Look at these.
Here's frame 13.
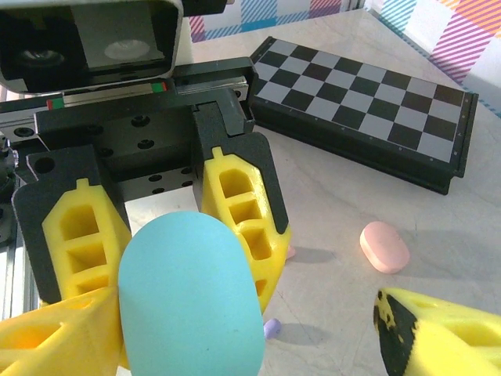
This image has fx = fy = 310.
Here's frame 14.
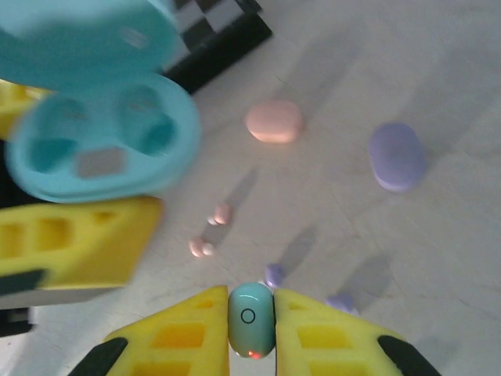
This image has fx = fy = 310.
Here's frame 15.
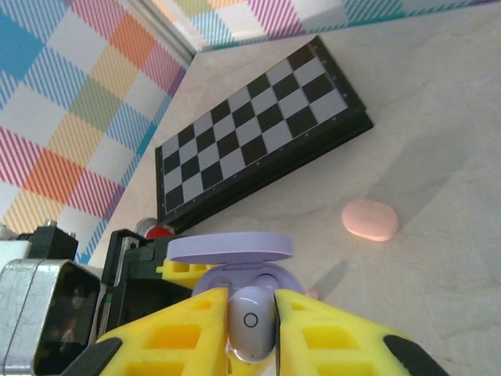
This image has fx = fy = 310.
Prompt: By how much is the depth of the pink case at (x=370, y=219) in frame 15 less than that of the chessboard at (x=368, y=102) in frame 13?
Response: 12.3 centimeters

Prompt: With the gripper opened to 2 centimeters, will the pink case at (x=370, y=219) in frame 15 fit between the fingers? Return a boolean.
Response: false

